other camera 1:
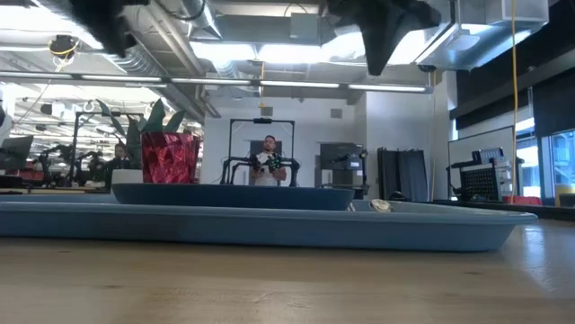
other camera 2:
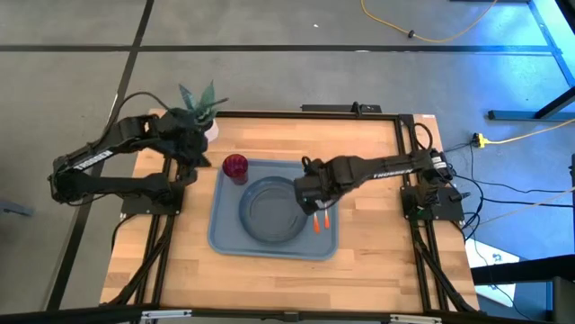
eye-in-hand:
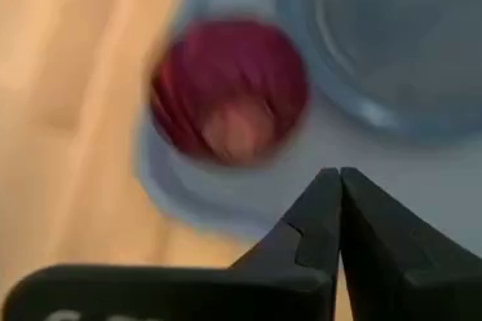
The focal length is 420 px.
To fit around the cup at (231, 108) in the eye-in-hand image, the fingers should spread 9 cm.
